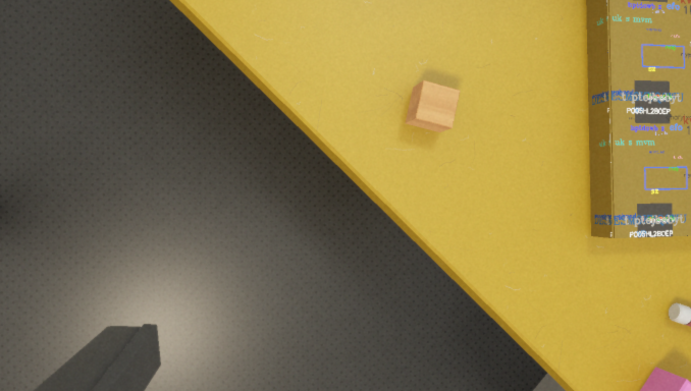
The z-distance from the camera to the book at pixel column 689, row 92 is thirty-eight centimetres.
The z-distance from the camera to the block at pixel column 432, row 106 is thirty-five centimetres.
The z-distance from the camera to the spot at column 426, row 383 is one hundred thirteen centimetres.
The z-distance from the camera to the spot at column 205, row 52 is one hundred six centimetres.
The z-distance from the camera to the spot at column 165, row 133 is one hundred five centimetres.
